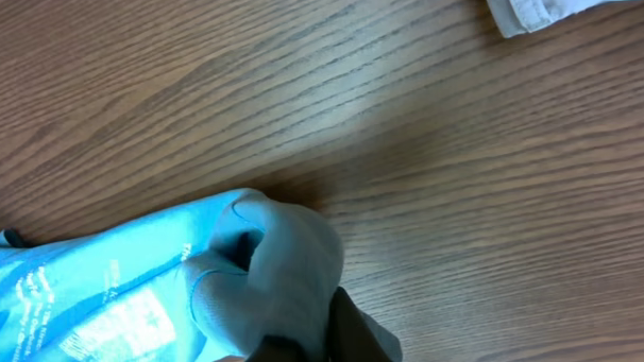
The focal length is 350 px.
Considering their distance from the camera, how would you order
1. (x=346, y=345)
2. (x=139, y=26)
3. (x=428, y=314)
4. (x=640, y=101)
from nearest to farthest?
1. (x=346, y=345)
2. (x=640, y=101)
3. (x=139, y=26)
4. (x=428, y=314)

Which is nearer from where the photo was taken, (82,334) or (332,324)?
(332,324)

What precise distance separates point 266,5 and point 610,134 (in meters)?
0.242

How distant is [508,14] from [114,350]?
0.367 m

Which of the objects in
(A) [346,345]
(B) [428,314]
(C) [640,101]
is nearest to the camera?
(A) [346,345]

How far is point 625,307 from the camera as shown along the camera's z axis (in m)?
0.250

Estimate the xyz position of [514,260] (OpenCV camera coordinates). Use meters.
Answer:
(0.141, 0.058, 0.253)

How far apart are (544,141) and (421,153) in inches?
3.14

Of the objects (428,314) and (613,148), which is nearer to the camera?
(613,148)

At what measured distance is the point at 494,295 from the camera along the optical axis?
262mm

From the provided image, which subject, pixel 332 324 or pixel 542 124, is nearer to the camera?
pixel 332 324

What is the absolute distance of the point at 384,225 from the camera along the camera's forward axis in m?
0.261

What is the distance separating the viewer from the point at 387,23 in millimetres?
224

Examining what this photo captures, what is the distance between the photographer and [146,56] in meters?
0.254

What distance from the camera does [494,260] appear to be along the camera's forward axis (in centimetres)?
25.5

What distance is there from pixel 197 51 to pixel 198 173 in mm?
92

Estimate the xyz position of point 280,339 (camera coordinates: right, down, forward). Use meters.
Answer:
(-0.008, 0.029, 0.064)

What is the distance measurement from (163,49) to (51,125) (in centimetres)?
12.3

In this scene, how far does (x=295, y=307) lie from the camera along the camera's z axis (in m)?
0.077

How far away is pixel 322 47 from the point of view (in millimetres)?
234

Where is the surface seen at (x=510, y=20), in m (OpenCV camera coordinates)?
(0.093, -0.080, 0.169)

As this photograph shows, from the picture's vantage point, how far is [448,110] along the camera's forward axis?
0.233m

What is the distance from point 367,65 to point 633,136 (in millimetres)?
177
